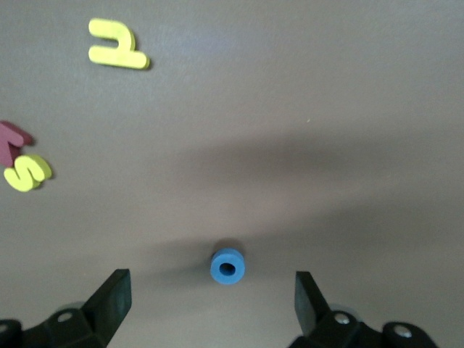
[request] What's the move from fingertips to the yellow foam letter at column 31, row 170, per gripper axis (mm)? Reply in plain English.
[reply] The yellow foam letter at column 31, row 170 is 119 mm left, 60 mm up and 23 mm forward.
